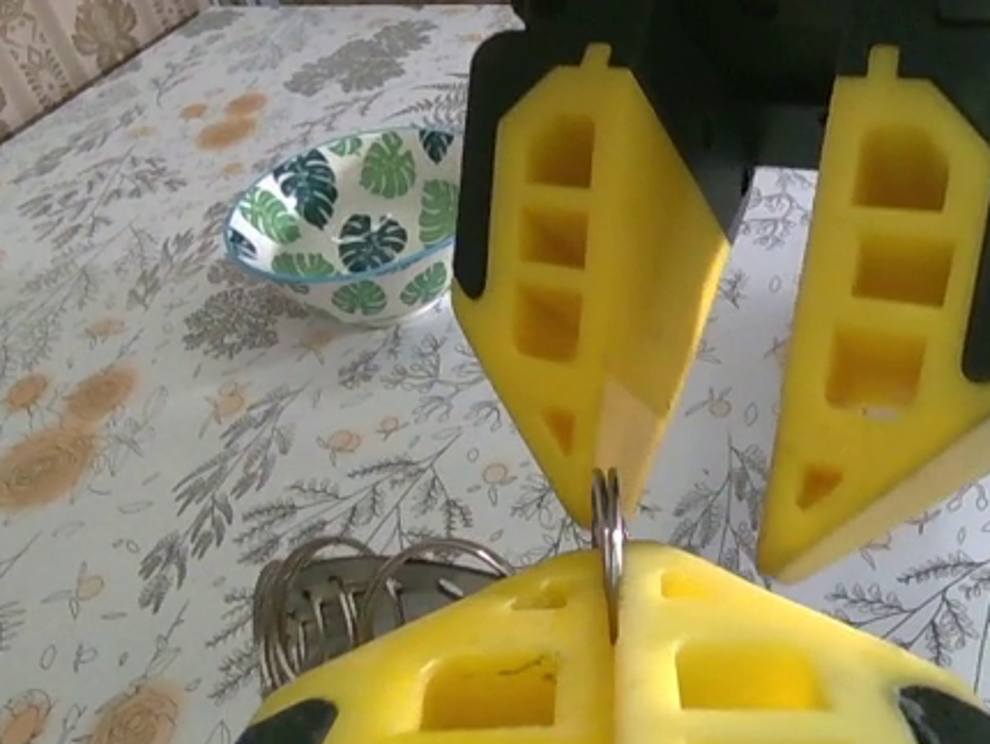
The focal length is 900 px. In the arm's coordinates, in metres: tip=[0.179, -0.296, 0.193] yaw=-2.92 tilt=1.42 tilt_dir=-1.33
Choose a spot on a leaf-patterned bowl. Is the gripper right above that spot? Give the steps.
Leaf-patterned bowl: at (348, 222)
Where the gripper would land: below the image
Gap right in the image ≈ -0.149 m
Gap up in the image ≈ 0.324 m
Image right, in the arm's axes = (cos(yaw), sin(yaw)) = (cos(-2.92), sin(-2.92)) = (-0.976, -0.220)
Image up, in the arm's axes = (-sin(yaw), cos(yaw)) = (0.220, -0.976)
Move = gap right × image right + gap up × image up = -0.149 × (-0.976, -0.220) + 0.324 × (0.220, -0.976) = (0.217, -0.283) m
Goal = tip + move = (0.179, -0.296) + (0.217, -0.283) = (0.396, -0.579) m
Length of the move = √(0.217² + (-0.283)²) = 0.357 m
Lined up (within 0.02 m)? 0.357 ≥ 0.02, so no
